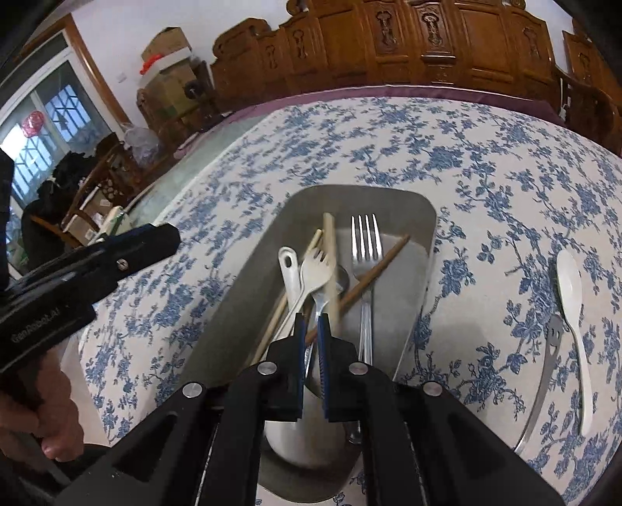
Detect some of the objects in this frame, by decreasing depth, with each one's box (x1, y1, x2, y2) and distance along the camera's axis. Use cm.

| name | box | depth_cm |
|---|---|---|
| clear plastic bag | [123, 124, 160, 168] | 126.2 |
| cardboard box | [145, 60, 197, 117] | 112.8 |
| wooden chair | [95, 132, 143, 194] | 102.8 |
| metal fork | [351, 214, 383, 365] | 20.2 |
| wooden chopstick | [245, 229, 322, 367] | 18.5 |
| white plastic fork | [273, 248, 335, 341] | 18.5 |
| wooden chopstick | [305, 235, 410, 346] | 17.8 |
| metal spoon | [305, 265, 350, 379] | 17.8 |
| gray metal tray | [181, 185, 437, 502] | 17.0 |

